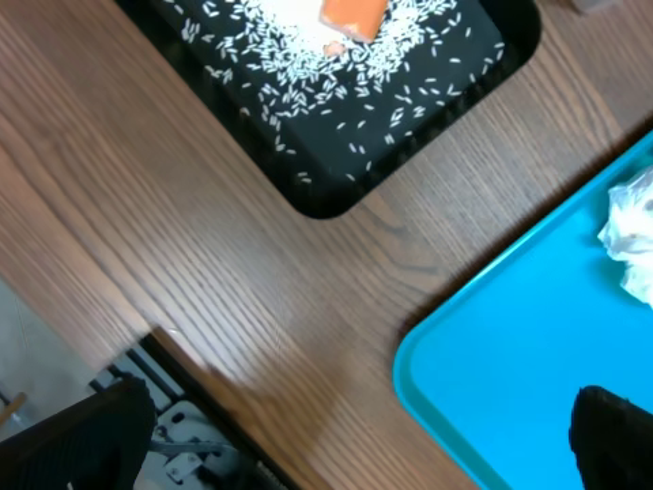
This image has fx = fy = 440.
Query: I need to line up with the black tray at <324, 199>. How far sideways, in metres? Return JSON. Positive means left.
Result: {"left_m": 0.027}
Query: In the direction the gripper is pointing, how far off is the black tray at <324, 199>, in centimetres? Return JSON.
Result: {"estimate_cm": 22.6}
